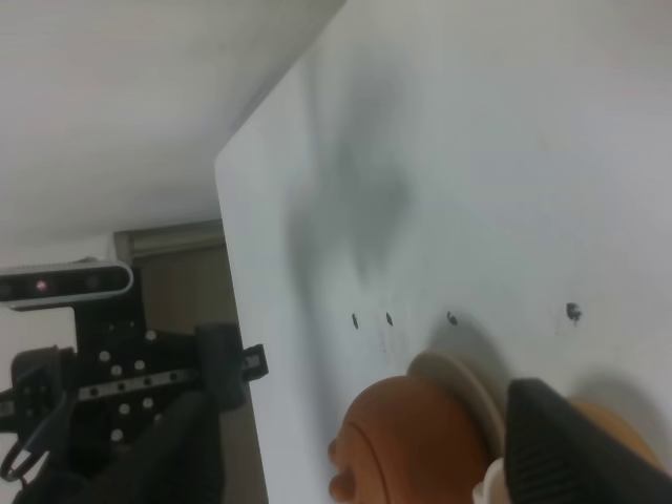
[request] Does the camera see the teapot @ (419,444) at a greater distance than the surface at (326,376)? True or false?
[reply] false
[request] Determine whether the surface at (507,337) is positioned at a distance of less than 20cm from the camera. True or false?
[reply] false
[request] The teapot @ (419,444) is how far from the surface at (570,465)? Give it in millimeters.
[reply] 237mm
